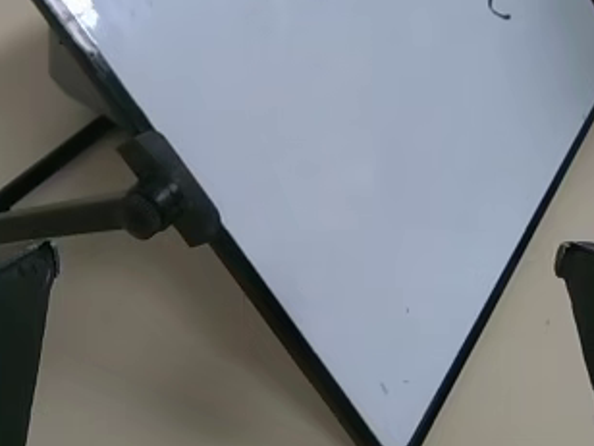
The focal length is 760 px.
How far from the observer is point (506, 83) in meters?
0.29

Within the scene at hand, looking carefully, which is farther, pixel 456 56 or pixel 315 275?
pixel 456 56

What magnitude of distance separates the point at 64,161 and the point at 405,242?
0.396ft

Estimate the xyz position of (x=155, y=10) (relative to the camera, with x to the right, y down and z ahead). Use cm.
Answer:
(-3.5, -5.2, 18.4)

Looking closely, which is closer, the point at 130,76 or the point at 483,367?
the point at 130,76

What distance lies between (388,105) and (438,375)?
3.27 inches

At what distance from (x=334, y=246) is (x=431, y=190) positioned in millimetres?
50

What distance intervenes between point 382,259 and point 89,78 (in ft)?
0.32

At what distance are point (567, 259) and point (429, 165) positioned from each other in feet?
0.46

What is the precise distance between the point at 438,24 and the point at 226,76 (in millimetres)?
99

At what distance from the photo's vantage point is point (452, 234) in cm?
24.7

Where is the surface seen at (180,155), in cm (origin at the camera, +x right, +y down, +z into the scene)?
(-2.8, -1.6, 17.9)

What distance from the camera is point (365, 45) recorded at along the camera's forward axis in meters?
0.23

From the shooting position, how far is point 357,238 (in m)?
0.22

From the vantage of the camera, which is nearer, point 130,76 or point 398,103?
point 130,76

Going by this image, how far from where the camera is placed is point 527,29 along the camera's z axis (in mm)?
302

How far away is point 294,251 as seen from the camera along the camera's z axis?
199mm

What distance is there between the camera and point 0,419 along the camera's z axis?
0.256ft

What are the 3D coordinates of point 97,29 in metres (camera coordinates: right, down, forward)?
(-0.046, -0.045, 0.172)

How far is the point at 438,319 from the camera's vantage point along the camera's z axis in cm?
23.4

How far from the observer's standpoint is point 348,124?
223 millimetres
